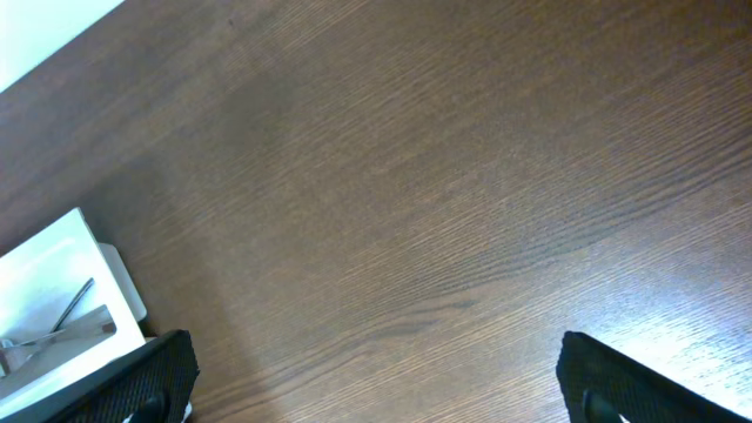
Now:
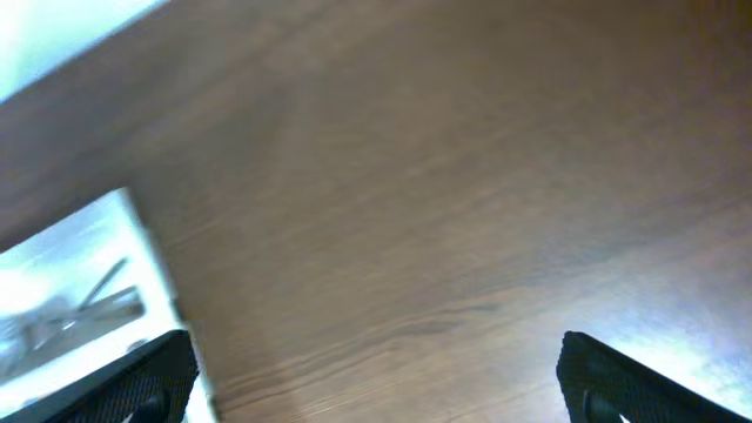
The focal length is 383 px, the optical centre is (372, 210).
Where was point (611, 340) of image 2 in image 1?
[592, 332]
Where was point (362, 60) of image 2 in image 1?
[320, 58]
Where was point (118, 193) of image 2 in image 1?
[77, 212]
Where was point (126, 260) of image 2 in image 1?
[93, 280]
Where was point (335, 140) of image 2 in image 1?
[297, 142]
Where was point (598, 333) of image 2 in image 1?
[575, 323]
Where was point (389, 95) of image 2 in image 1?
[349, 93]
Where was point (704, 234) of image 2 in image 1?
[677, 216]
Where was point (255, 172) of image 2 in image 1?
[220, 180]
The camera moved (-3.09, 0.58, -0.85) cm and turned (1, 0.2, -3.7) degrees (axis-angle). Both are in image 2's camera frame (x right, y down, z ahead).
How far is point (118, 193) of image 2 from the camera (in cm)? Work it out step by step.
Match in image 1: (77, 212)
Lens distortion: small
Corrected for the turn = (77, 212) rotated by (-1, -0.2, 3.7) degrees = (75, 200)
Disparity in x = 75 − 118 = -43 px
Pixels from centre = 75 − 372 = -297 px
Depth = (focal length × move right − pixels from centre × move ahead) ÷ disparity = (383 × (-3.09) − (-297) × (-0.85)) ÷ (-43) = (-1183.47 − 252.45) ÷ (-43) = -1435.92 ÷ (-43) = 33.4 cm
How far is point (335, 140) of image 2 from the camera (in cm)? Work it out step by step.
Match in image 1: (297, 142)
Lens distortion: small
Corrected for the turn = (297, 142) rotated by (-1, -0.2, 3.7) degrees = (300, 144)
Disparity in x = 300 − 335 = -35 px
Pixels from centre = 300 − 372 = -72 px
Depth = (focal length × move right − pixels from centre × move ahead) ÷ disparity = (383 × (-3.09) − (-72) × (-0.85)) ÷ (-35) = (-1183.47 − 61.2) ÷ (-35) = -1244.67 ÷ (-35) = 35.6 cm
